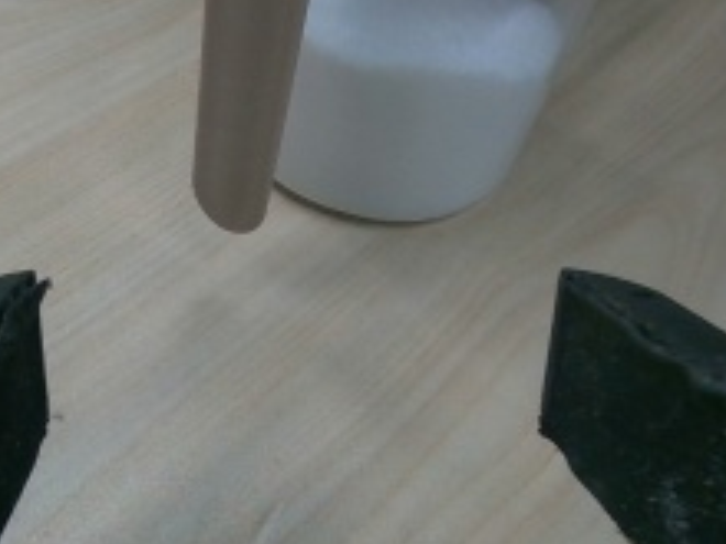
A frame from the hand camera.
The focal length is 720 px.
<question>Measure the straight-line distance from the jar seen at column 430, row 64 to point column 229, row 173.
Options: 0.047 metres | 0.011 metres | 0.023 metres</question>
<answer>0.047 metres</answer>
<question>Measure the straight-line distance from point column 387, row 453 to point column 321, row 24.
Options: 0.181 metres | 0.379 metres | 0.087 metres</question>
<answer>0.087 metres</answer>
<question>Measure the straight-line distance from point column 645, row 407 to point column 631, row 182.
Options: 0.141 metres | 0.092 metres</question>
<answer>0.141 metres</answer>
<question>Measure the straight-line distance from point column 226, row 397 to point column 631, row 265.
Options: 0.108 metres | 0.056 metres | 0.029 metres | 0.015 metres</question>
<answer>0.108 metres</answer>
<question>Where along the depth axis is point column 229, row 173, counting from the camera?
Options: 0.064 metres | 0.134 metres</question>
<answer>0.134 metres</answer>
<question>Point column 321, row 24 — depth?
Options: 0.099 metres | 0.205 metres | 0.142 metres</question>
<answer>0.142 metres</answer>
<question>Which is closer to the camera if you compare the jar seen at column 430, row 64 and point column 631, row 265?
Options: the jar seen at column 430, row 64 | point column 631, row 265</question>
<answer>the jar seen at column 430, row 64</answer>
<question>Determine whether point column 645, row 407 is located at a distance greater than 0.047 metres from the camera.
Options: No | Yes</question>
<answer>Yes</answer>
